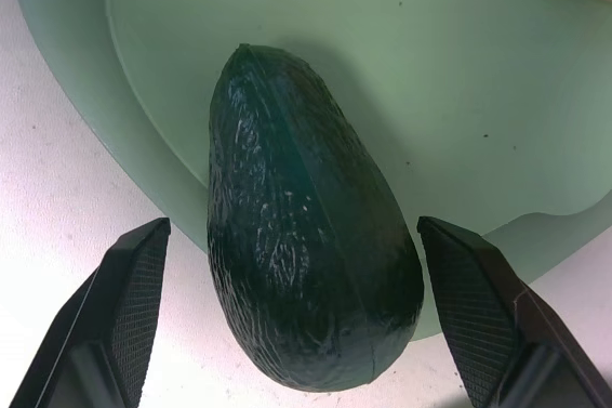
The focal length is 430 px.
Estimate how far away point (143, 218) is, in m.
0.16
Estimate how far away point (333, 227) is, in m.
0.09
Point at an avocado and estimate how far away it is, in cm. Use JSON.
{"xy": [309, 228], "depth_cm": 8.9}
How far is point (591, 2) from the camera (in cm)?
13.0
